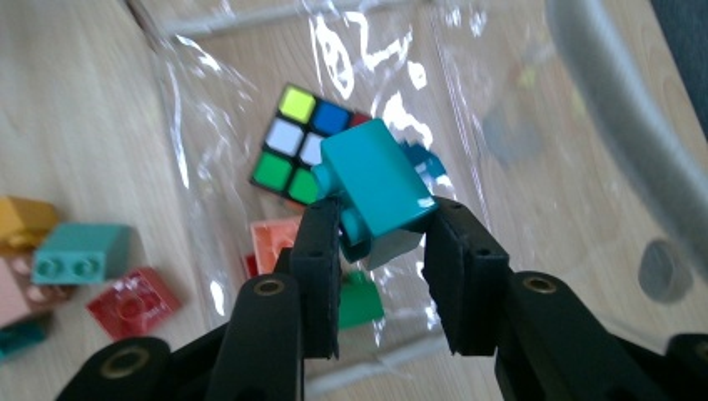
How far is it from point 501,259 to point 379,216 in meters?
0.031

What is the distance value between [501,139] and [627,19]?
0.161 meters

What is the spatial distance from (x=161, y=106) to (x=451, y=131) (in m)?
0.194

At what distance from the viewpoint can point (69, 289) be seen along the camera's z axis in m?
0.202

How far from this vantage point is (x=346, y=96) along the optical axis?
0.816 ft

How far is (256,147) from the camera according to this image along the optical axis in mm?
234

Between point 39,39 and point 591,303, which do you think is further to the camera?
point 591,303

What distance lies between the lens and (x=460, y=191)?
0.839 feet

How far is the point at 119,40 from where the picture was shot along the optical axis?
22.8 centimetres

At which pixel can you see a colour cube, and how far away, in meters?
(303, 142), 0.182 meters

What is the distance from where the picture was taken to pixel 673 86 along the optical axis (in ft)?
0.983

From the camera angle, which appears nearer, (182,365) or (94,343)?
(182,365)

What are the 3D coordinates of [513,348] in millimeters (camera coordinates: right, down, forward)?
(31, 28, 69)

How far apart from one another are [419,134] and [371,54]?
0.066 meters

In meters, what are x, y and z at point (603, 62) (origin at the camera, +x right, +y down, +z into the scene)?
(0.202, -0.112, 0.289)

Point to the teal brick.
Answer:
[378, 177]

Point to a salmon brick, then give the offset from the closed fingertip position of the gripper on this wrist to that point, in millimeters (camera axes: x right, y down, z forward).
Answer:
[273,239], offset (-50, 11, 76)

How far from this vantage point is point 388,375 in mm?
232

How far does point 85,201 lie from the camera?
0.701 feet
